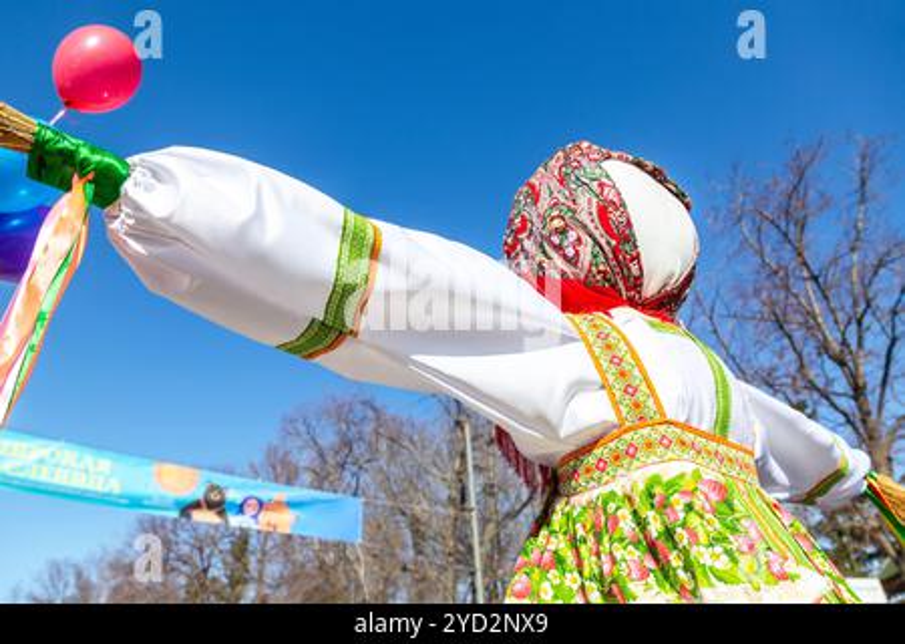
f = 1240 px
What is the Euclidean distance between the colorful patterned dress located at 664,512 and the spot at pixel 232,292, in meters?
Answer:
0.80m
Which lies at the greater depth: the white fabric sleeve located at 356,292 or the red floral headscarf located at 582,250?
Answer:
the red floral headscarf
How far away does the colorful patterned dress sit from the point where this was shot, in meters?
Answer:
2.07m
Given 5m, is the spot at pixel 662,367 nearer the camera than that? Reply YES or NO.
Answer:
YES
